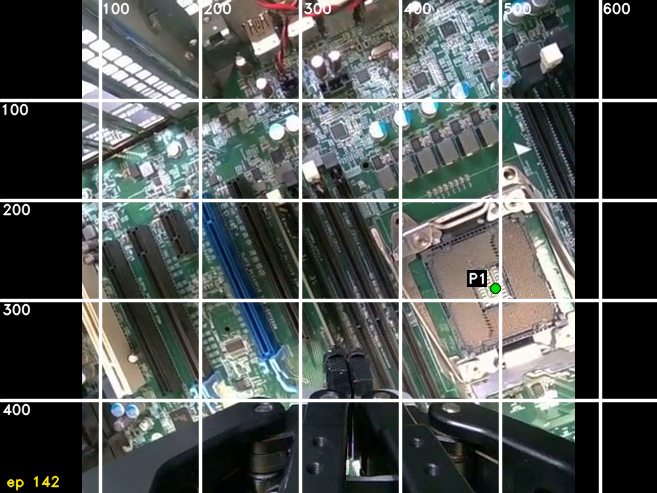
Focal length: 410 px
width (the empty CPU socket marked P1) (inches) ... 1.9
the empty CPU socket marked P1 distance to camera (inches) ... 7.8
